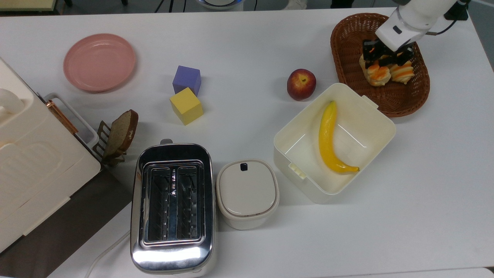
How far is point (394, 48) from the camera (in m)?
0.761
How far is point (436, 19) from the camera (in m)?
0.729
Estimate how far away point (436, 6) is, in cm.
68.1
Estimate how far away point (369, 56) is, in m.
0.921
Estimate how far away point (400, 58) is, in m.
0.905
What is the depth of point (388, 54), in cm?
89.3
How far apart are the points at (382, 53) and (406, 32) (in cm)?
13.2
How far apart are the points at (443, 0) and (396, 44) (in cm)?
11.8
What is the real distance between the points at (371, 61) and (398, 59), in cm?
6.8
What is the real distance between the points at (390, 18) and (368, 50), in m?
0.131
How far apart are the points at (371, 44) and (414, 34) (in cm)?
13.3
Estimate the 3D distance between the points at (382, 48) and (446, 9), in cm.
19.3
